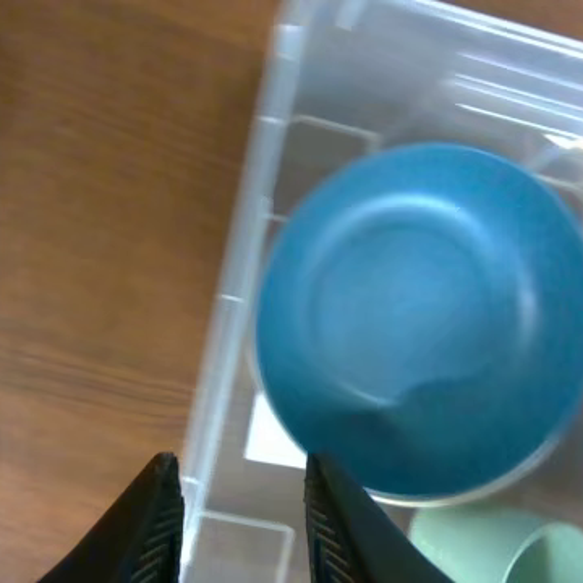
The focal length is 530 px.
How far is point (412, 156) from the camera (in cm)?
32.3
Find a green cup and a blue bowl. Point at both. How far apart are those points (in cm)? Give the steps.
Green cup: pixel (491, 543), depth ≈ 31.9 cm
Blue bowl: pixel (429, 332), depth ≈ 35.1 cm
Difference across the image ≈ 12.9 cm
Depth difference = 35.1 - 31.9 = 3.2 cm
Straight-line distance = sqrt(difference across the image^2 + depth difference^2) = sqrt(12.9^2 + 3.2^2) = 13.3 cm
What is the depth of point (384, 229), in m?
0.344
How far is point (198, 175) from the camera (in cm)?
36.5
